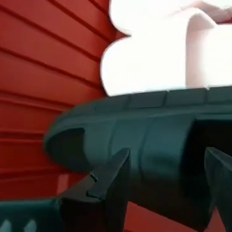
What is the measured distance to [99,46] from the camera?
268 mm

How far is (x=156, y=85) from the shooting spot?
178 mm

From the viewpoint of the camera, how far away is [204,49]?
175 millimetres

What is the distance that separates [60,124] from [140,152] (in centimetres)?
7.9

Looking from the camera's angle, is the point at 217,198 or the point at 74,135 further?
the point at 74,135

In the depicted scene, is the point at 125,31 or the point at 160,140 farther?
the point at 125,31

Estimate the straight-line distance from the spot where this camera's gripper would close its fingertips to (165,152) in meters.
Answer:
0.017

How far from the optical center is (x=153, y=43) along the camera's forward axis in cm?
18.3

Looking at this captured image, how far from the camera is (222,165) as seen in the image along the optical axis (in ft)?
0.256

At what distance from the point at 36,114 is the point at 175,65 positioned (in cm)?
13.4

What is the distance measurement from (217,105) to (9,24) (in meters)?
0.175

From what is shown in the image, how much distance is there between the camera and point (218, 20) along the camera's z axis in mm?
194

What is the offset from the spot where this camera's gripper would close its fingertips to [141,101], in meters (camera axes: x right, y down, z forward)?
(-0.009, -0.031, 0.044)

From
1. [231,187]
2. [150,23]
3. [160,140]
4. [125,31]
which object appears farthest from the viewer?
[125,31]

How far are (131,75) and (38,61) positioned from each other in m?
0.087

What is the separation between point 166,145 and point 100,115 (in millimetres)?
58

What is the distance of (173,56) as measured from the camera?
0.164m

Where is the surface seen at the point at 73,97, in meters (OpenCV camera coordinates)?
(-0.045, -0.020, 0.240)

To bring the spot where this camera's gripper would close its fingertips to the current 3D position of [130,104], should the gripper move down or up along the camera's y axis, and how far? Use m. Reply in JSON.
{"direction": "up", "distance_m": 0.029}

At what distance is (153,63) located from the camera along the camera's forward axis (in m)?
0.182

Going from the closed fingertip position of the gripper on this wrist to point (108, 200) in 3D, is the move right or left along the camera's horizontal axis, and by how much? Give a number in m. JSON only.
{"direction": "left", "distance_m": 0.030}

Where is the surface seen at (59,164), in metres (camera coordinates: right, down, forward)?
(-0.055, 0.049, 0.219)

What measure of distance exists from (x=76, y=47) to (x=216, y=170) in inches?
8.06

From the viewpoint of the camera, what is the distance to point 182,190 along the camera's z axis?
0.410 ft

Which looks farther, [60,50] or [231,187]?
[60,50]

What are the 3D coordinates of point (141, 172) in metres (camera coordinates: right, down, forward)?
(0.017, 0.037, 0.134)

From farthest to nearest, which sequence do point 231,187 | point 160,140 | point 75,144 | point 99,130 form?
point 75,144
point 99,130
point 160,140
point 231,187
